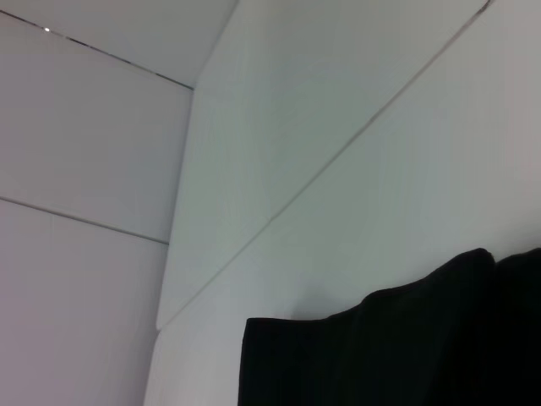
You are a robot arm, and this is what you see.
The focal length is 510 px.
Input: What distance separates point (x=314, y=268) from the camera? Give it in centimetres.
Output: Approx. 42.4 centimetres
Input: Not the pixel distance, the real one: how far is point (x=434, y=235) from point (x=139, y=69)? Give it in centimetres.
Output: Approx. 95.8 centimetres
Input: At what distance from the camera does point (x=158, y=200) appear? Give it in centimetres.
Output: Approx. 100.4 centimetres
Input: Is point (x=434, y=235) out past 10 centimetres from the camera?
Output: Yes
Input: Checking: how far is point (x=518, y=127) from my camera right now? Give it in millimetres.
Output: Approx. 269 millimetres
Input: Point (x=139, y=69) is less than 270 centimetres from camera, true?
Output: Yes
